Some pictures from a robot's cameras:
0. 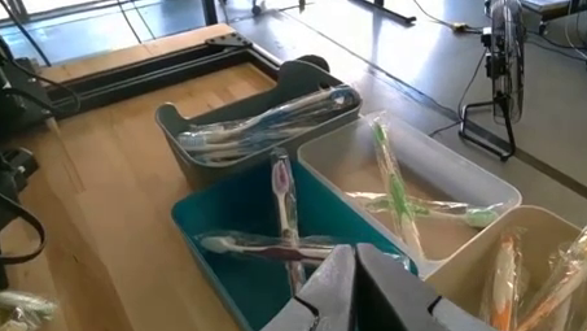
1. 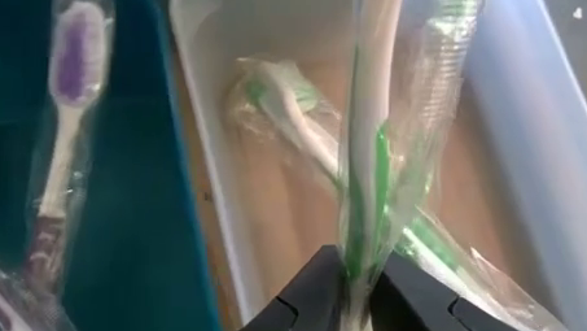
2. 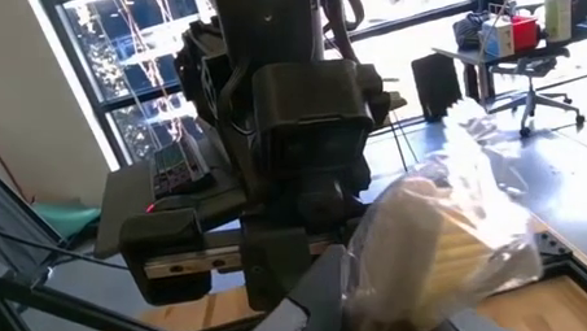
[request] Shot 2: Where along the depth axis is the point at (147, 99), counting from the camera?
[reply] 3.557 m
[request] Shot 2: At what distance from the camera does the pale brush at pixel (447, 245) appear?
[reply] 0.066 m
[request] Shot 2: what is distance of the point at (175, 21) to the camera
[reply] 3.422 m
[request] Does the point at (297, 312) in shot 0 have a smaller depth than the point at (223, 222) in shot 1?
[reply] yes
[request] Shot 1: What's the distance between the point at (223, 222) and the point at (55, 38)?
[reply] 0.072 m
